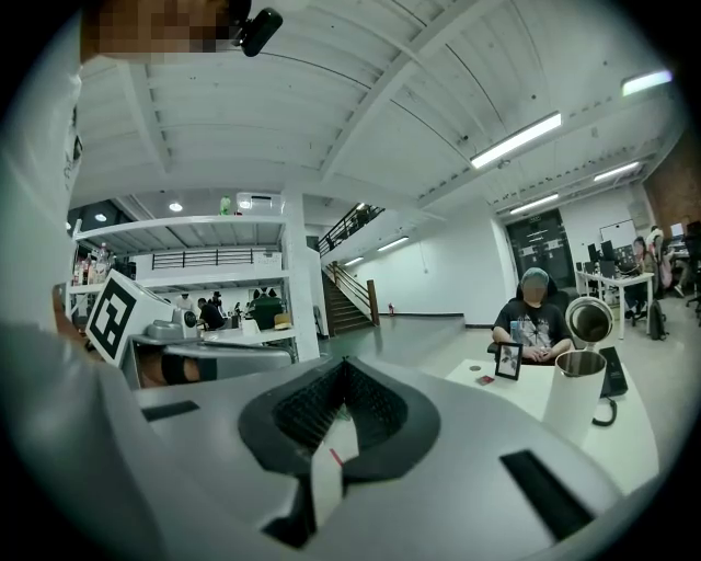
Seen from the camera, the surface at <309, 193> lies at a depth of 204.0 centimetres.
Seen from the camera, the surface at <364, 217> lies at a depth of 497.6 centimetres.
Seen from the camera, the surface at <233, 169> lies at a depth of 151.1 centimetres.
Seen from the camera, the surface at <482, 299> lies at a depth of 314.5 centimetres.
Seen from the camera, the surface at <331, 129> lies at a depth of 141.0 centimetres.
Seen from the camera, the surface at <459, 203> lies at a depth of 323.6 centimetres.
